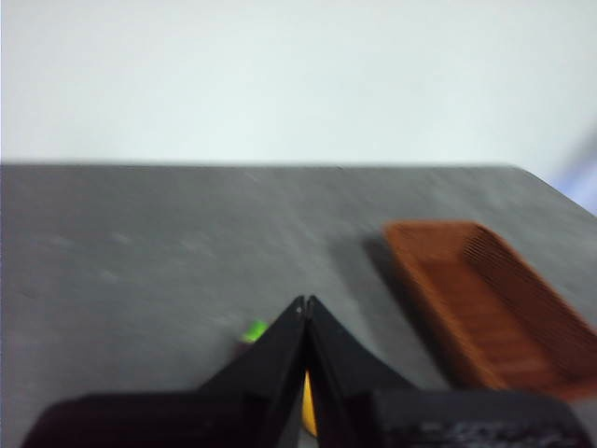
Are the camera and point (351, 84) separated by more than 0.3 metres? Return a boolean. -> True
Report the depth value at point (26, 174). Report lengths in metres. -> 0.587 metres
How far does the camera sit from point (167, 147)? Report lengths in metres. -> 0.673 metres
